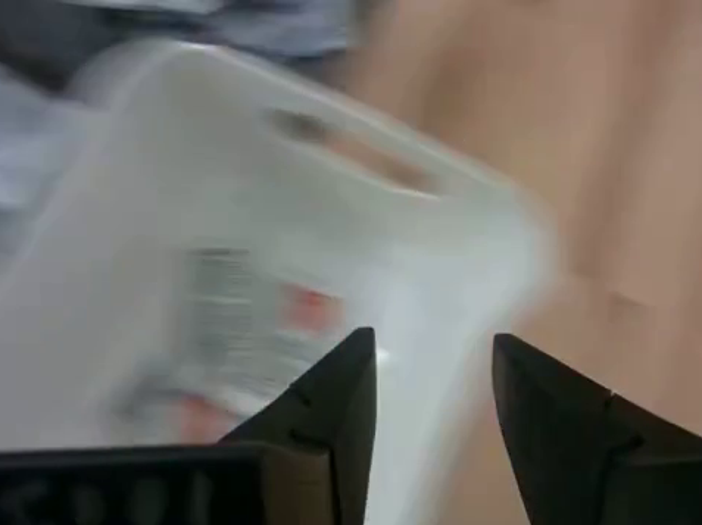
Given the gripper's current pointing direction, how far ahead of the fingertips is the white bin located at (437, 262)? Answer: 102 mm
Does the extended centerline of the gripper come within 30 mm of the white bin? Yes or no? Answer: yes
